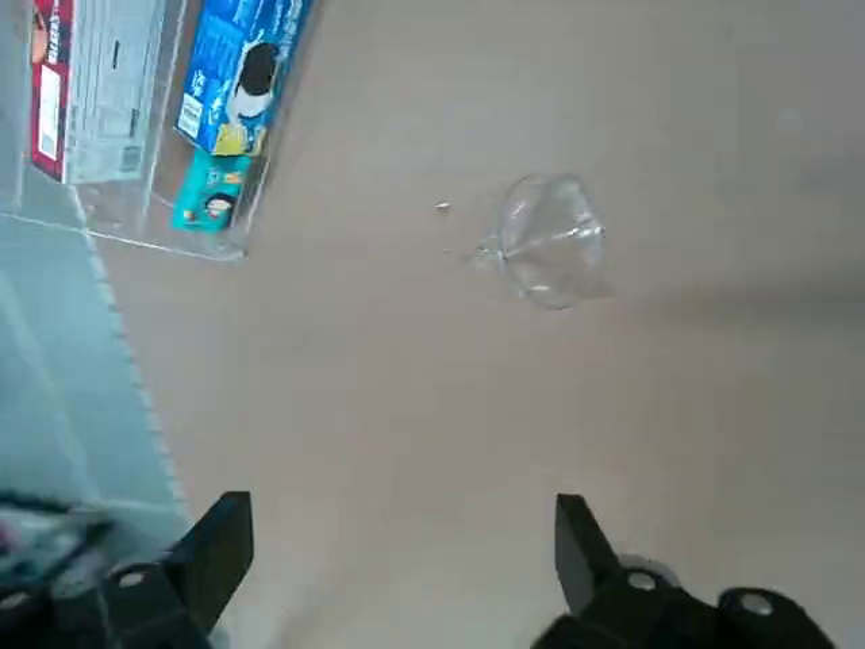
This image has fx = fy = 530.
### What does the funnel at (548,242) measure across? [cm] Reply in plain English.
I'd estimate 10.3 cm.

### Estimate how far from the lens the funnel at (548,242) is. [cm] Reply in plain English.
About 47.8 cm from the camera.

